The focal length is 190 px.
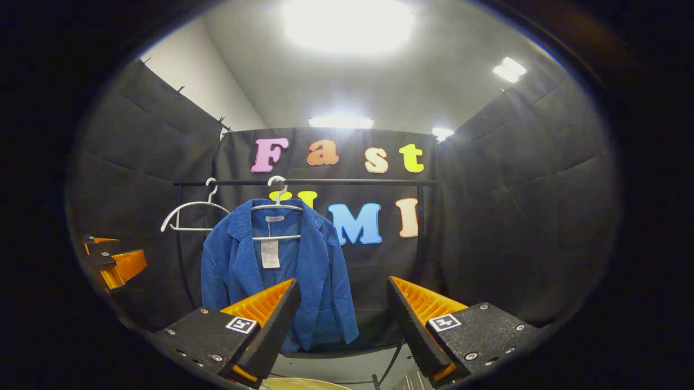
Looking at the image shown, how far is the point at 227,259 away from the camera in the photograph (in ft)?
1.087

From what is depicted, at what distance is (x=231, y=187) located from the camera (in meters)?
1.055

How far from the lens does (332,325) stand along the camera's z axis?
0.504 m

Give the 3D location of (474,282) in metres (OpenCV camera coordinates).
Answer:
(0.717, 0.547, 0.704)

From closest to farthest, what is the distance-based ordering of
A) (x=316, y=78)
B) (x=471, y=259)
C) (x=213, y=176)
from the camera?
(x=471, y=259)
(x=213, y=176)
(x=316, y=78)

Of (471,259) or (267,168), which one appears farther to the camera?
(267,168)

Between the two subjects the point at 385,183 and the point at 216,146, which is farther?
the point at 216,146

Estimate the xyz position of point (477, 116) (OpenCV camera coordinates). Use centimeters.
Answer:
(84.9, -58.3, 83.2)

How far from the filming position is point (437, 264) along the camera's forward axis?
1.045m

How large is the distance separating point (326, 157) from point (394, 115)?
6.127 feet

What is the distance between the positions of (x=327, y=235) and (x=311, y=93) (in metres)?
2.290

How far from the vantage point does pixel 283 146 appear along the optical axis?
3.968 feet

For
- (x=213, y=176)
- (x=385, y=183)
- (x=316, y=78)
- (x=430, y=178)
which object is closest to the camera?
(x=385, y=183)

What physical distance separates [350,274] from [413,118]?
8.637 ft

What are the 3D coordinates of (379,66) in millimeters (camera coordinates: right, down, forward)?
(374, -1652, 1518)

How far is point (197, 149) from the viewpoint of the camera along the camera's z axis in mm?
877

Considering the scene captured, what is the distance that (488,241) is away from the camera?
0.706m

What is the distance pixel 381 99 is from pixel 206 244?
2575 millimetres

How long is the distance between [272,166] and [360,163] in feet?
2.016

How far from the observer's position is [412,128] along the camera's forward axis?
8.975 ft

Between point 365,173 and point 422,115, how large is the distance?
1.974 meters

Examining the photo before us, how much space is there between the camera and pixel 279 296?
11.6 cm

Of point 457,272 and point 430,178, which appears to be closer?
point 457,272
